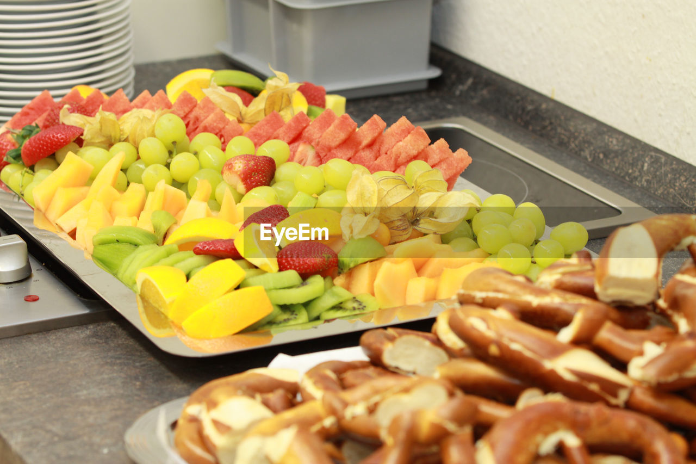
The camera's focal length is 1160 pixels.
shallower of the strawberry at pixel (308, 258) and the pretzel at pixel (536, 299) ... The pretzel.
width (the orange slice at pixel (228, 313)) ... 6.0 cm.
the kiwi slice at pixel (275, 280) camera distance ... 82.1 cm.
object length the kiwi slice at pixel (275, 280) ... 5.9 cm.
the strawberry at pixel (308, 258) actual length ... 4.4 cm.
